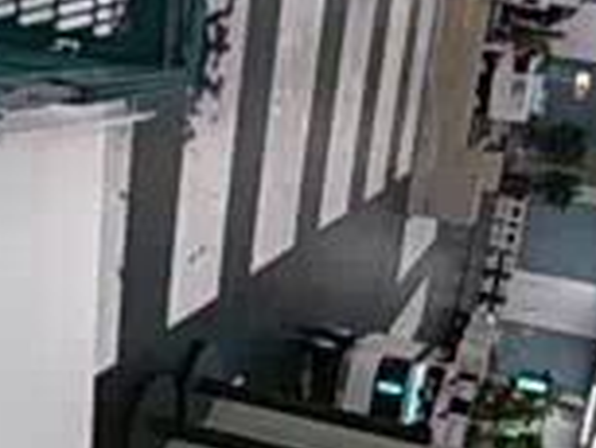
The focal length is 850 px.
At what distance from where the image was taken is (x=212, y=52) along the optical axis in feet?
9.00

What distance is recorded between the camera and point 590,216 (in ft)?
43.76

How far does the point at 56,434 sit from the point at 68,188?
0.735ft

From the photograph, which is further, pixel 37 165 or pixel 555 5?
pixel 555 5

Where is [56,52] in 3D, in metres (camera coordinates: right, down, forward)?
(-0.148, -0.106, 0.537)

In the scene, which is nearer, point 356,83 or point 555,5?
point 356,83

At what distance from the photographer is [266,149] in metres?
3.42

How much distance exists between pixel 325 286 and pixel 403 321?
3279mm

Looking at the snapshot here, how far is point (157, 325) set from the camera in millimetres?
2757

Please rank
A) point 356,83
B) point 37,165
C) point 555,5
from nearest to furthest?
point 37,165
point 356,83
point 555,5

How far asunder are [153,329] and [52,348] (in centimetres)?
201.3

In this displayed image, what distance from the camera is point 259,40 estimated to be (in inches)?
122.37

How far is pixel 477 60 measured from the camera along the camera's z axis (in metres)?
7.69

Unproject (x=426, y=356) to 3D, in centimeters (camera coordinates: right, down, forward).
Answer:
(69.3, 71.2, 448.3)

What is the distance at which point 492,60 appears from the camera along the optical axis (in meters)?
9.00

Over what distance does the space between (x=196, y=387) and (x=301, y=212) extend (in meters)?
1.21

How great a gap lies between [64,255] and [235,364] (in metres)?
2.89

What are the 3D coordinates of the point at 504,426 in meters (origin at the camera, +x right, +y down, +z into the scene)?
(2.514, 2.467, 10.062)

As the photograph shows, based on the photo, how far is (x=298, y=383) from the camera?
4.61 meters

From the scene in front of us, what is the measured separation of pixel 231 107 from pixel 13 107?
2.64 meters

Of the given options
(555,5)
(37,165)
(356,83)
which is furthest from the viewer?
(555,5)

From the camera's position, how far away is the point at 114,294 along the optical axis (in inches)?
95.36
